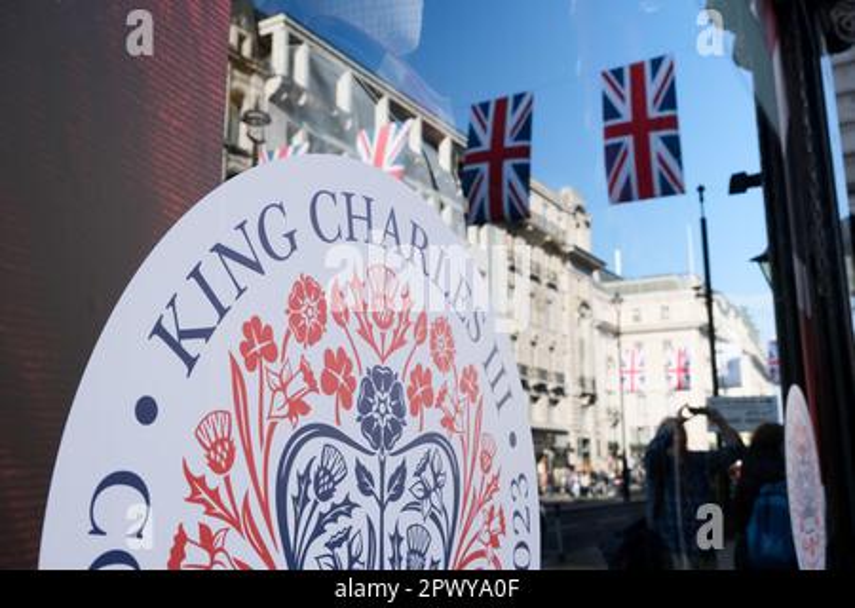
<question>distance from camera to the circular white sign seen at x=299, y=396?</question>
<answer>46.6 in.</answer>
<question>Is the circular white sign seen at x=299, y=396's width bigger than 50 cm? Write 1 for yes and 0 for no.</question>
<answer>0</answer>
